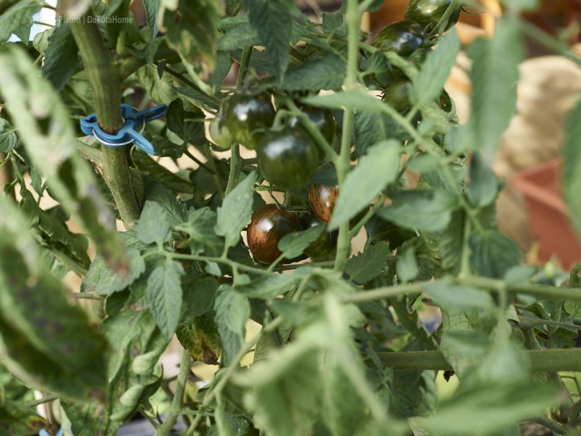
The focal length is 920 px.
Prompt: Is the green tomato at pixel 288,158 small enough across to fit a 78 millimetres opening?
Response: Yes.

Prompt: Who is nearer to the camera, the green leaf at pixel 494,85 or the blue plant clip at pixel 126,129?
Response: The green leaf.

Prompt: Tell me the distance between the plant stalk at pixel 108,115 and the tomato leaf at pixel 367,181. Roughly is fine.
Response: 176 millimetres.

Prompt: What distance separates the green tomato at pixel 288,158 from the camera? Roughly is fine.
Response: 458 millimetres.

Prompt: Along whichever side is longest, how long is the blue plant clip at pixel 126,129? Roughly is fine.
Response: 50 millimetres.

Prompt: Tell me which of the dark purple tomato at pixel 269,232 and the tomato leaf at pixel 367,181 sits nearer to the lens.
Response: The tomato leaf.

